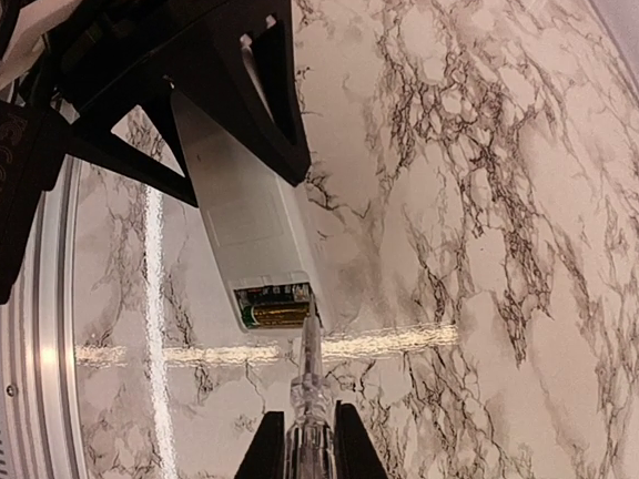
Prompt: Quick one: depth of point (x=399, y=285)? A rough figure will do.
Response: Approx. 30 cm

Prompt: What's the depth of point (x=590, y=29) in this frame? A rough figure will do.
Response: Approx. 41 cm

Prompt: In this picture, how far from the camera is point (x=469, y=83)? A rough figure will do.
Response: Approx. 36 cm

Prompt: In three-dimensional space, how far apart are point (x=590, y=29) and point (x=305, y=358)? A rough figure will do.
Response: Approx. 61 cm

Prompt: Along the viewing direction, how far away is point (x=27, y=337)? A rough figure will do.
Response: Approx. 27 cm

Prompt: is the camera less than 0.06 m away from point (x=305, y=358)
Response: No

